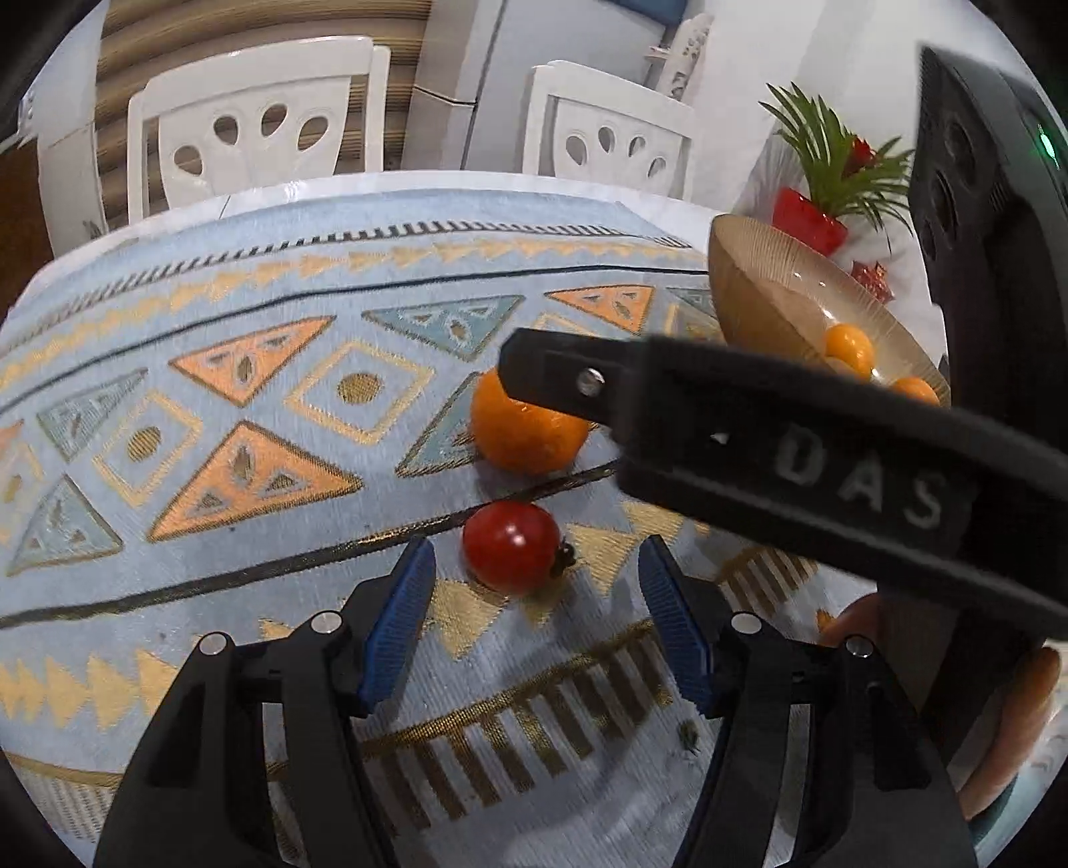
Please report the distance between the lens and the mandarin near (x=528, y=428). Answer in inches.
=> 5.2
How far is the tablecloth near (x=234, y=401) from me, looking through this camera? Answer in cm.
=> 13.4
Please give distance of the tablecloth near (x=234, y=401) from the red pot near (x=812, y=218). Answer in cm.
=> 80.1
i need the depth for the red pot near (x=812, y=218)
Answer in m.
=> 0.517
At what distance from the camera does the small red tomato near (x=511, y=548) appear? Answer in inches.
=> 4.4
